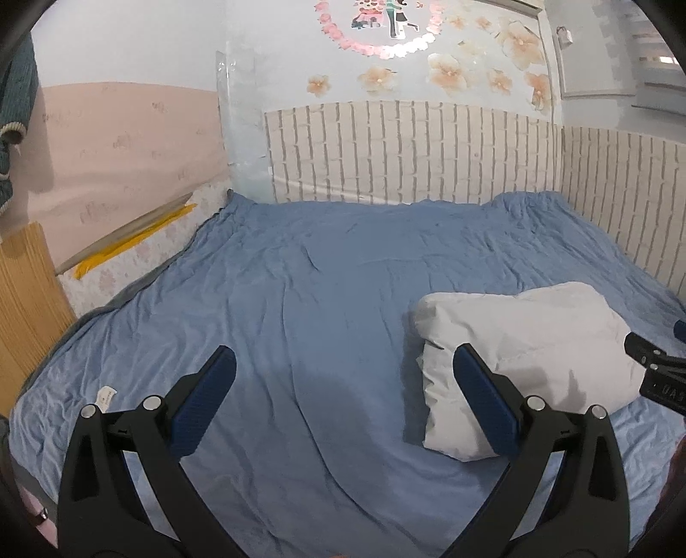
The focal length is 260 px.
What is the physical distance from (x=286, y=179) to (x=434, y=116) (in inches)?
36.70

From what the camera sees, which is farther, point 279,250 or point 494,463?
point 279,250

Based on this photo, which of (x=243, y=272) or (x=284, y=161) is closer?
(x=243, y=272)

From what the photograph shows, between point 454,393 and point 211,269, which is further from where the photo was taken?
point 211,269

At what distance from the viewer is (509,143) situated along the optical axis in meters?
1.173

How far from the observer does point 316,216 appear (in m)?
1.301

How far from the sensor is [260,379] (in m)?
0.473

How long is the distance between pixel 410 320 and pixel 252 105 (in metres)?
1.462

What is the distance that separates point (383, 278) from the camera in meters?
0.758

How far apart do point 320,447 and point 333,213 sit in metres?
1.129

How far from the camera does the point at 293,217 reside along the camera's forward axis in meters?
1.301

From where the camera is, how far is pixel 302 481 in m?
0.292

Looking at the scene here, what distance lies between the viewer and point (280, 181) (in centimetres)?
149.3

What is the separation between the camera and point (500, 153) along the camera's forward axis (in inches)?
48.08

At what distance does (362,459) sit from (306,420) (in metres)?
0.114

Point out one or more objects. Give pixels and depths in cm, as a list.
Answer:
- blue sheet (300, 301): 69.4 cm

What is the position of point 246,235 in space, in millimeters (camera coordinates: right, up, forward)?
(-439, 194, 1153)

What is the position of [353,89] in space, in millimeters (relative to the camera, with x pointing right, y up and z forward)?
(63, 1020, 1172)
